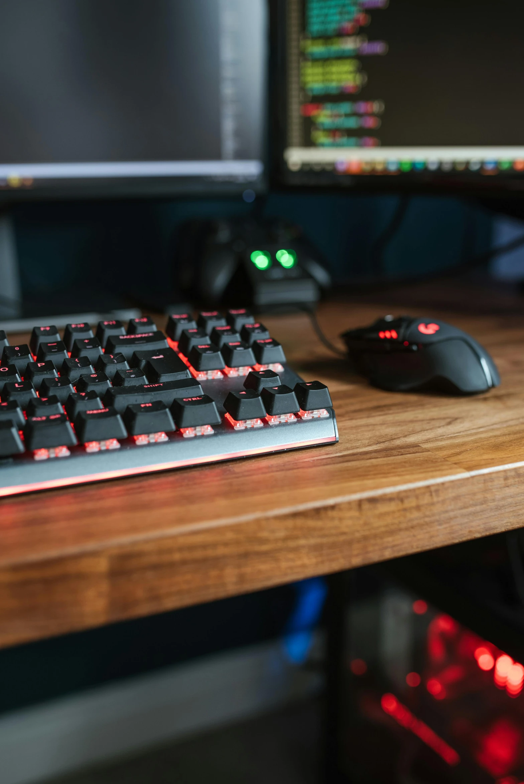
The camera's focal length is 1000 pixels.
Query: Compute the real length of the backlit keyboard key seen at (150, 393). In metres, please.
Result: 0.052
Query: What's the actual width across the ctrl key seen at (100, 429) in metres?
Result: 0.022
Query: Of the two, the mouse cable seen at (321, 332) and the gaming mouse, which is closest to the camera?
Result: gaming mouse
